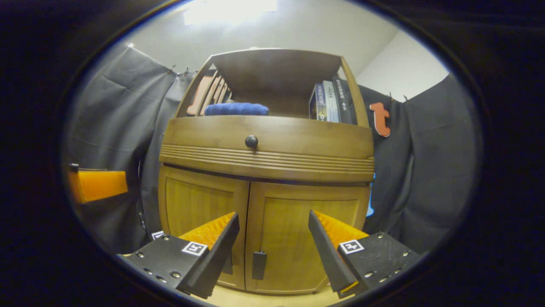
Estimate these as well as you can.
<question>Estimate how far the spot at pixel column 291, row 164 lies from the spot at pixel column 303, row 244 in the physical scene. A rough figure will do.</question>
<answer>~21 cm.</answer>
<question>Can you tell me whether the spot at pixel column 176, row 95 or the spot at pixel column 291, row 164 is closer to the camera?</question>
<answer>The spot at pixel column 291, row 164.</answer>
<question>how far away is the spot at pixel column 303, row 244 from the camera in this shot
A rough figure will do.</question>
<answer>~24 cm.</answer>
